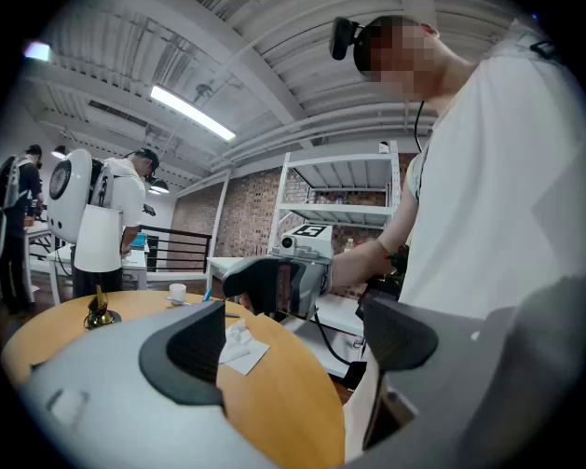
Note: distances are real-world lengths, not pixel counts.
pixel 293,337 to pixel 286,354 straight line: 4 inches
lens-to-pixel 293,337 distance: 20 inches
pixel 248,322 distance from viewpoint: 22 inches
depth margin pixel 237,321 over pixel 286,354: 6 inches
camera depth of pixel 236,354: 14 inches
